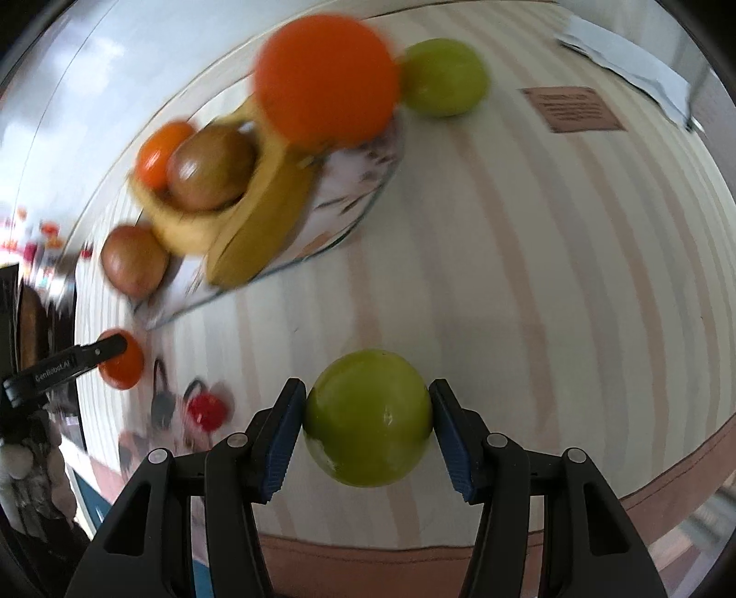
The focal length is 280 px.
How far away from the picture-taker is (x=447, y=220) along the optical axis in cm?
12.8

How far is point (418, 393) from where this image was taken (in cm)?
9.6

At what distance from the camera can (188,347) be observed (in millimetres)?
176

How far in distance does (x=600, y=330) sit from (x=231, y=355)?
0.203 metres

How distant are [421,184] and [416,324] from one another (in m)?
0.072

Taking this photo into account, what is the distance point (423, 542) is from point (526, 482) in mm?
96

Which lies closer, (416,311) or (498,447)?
(498,447)

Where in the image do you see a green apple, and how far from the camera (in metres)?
(368, 417), 0.088 metres

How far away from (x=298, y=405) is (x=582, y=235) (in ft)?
0.492

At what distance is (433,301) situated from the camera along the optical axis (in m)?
0.126

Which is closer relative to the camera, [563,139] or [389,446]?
[389,446]

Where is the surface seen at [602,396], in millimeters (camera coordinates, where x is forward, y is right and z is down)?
(93, 110, 39)

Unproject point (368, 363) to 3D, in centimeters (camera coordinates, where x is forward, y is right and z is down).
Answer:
(9.7, 0.1, 1.8)

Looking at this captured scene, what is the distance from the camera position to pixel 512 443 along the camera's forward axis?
0.227 ft

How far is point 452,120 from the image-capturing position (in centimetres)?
13.4

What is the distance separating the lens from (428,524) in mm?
111

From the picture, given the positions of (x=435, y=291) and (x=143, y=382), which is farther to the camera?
(x=143, y=382)

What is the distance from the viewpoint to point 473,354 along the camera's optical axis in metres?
0.117
